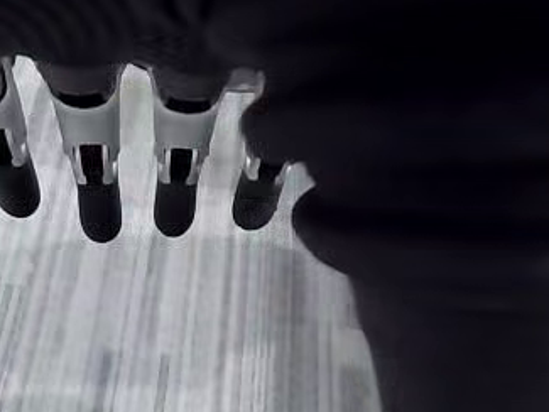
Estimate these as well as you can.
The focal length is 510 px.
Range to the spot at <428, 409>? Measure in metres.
0.104
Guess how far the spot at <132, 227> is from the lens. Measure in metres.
0.665
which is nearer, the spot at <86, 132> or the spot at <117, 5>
spot at <117, 5>
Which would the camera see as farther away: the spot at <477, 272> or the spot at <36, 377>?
spot at <36, 377>
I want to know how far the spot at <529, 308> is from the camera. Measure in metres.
0.086
